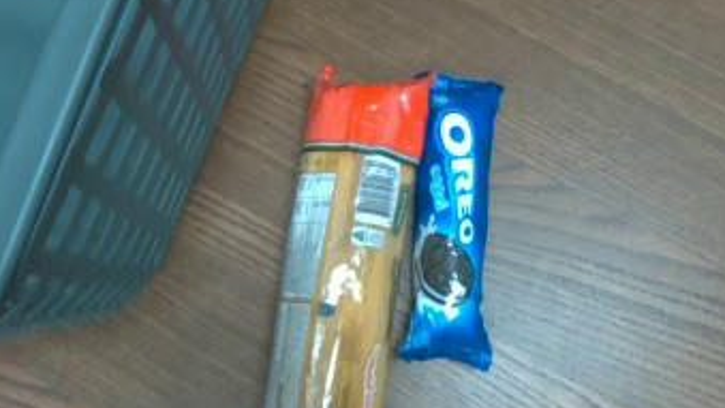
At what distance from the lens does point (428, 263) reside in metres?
0.44

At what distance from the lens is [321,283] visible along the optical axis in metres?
0.42

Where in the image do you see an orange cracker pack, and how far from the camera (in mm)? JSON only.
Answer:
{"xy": [332, 330], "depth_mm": 416}

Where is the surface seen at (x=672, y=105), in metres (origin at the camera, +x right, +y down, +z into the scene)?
(0.229, -0.073, 0.496)

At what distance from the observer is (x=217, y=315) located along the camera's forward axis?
0.47 m

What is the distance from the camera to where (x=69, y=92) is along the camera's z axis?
0.701 ft

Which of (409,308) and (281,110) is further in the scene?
(281,110)

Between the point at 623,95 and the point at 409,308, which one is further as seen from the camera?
the point at 623,95

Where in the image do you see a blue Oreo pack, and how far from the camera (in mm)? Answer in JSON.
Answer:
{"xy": [450, 250], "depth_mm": 440}

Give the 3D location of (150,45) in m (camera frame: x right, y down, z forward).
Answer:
(-0.085, -0.064, 0.295)

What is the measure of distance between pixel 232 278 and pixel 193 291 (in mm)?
26

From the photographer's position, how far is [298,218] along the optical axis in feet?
1.48

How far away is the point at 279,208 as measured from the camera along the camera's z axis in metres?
0.49

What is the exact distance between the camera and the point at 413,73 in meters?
0.50

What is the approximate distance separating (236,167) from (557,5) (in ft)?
0.86

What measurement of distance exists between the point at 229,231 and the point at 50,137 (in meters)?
0.28

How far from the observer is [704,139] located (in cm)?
49.0

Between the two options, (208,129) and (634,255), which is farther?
(634,255)

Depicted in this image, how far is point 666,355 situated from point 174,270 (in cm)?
34.1
